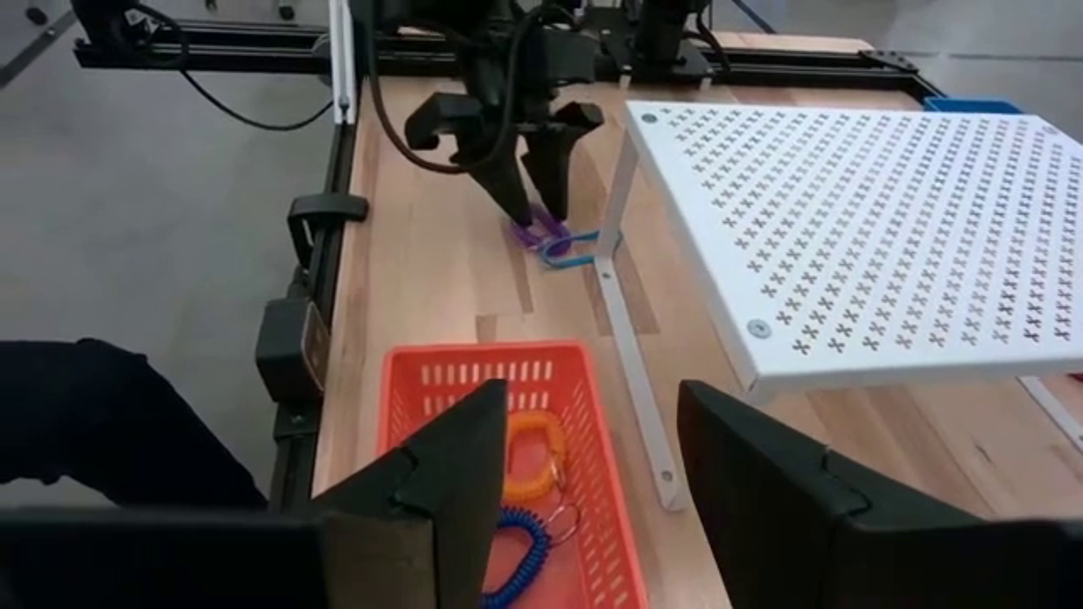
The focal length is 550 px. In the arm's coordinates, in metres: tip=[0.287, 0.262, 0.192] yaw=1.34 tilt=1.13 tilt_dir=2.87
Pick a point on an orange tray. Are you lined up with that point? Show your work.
Orange tray: pixel (593, 577)
Spot straight below the gripper: (560, 541)
Gap right in the image: about 0.028 m
Gap up in the image: about 0.029 m, ignoring height (the point only appears below the landing spot because of the viewpoint)
Image right, in the arm's axes = (cos(yaw), sin(yaw)) = (cos(1.34), sin(1.34)) = (0.229, 0.973)
Image up, in the arm's axes = (-sin(yaw), cos(yaw)) = (-0.973, 0.229)
Move = gap right * image right + gap up * image up = 0.028 * (0.229, 0.973) + 0.029 * (-0.973, 0.229) = (-0.022, 0.034) m
Goal = tip + move = (0.287, 0.262) + (-0.022, 0.034) = (0.265, 0.296) m
Length of the move = sqrt((-0.022)^2 + 0.034^2) = 0.040 m
Lined up (within 0.02 m)? 0.040 >= 0.02, so no
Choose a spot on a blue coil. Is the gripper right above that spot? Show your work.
Blue coil: pixel (516, 518)
Spot straight below the gripper: (560, 541)
Gap right in the image: about -0.010 m
Gap up in the image: about 0.059 m
Image right, in the arm's axes = (cos(yaw), sin(yaw)) = (cos(1.34), sin(1.34)) = (0.229, 0.973)
Image up, in the arm's axes = (-sin(yaw), cos(yaw)) = (-0.973, 0.229)
Move = gap right * image right + gap up * image up = -0.010 * (0.229, 0.973) + 0.059 * (-0.973, 0.229) = (-0.060, 0.004) m
Goal = tip + move = (0.287, 0.262) + (-0.060, 0.004) = (0.227, 0.266) m
Length of the move = sqrt((-0.060)^2 + 0.004^2) = 0.060 m
Lined up (within 0.02 m)? 0.060 >= 0.02, so no
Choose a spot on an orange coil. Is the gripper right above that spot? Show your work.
Orange coil: pixel (528, 420)
Spot straight below the gripper: (560, 541)
Gap right in the image: about -0.005 m
Gap up in the image: about 0.117 m
Image right, in the arm's axes = (cos(yaw), sin(yaw)) = (cos(1.34), sin(1.34)) = (0.229, 0.973)
Image up, in the arm's axes = (-sin(yaw), cos(yaw)) = (-0.973, 0.229)
Move = gap right * image right + gap up * image up = -0.005 * (0.229, 0.973) + 0.117 * (-0.973, 0.229) = (-0.115, 0.022) m
Goal = tip + move = (0.287, 0.262) + (-0.115, 0.022) = (0.172, 0.284) m
Length of the move = sqrt((-0.115)^2 + 0.022^2) = 0.117 m
Lined up (within 0.02 m)? 0.117 >= 0.02, so no
